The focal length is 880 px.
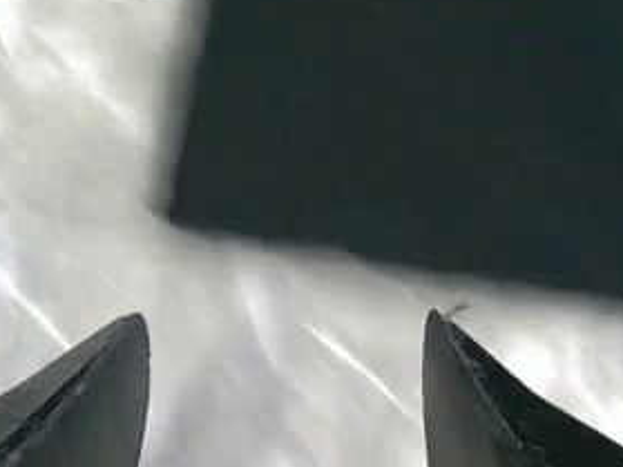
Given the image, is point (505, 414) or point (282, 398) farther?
point (282, 398)

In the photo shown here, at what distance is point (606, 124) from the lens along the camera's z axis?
216mm

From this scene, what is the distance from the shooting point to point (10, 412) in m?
0.102

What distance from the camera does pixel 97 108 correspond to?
0.214m

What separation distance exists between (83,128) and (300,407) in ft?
0.295

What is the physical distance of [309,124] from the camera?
8.50 inches

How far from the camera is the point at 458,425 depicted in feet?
0.357

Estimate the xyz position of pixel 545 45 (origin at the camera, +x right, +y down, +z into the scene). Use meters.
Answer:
(0.057, -0.045, 0.212)

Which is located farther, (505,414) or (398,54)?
(398,54)

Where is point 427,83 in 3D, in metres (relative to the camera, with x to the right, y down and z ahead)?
(0.028, -0.036, 0.214)

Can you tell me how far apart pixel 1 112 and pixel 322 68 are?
0.079 m

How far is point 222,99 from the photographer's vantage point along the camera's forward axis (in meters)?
0.214

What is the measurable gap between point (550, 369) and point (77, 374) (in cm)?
14.9

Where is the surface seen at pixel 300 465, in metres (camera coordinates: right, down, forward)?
(-0.003, 0.061, 0.233)

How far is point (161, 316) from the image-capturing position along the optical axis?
0.224 meters

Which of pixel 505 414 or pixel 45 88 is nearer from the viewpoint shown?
pixel 505 414

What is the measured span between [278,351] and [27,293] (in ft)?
0.213

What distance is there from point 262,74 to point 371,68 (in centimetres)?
2.7

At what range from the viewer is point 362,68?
21.3 cm

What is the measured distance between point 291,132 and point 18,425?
13.1 centimetres

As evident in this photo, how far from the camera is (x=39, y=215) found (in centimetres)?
21.9
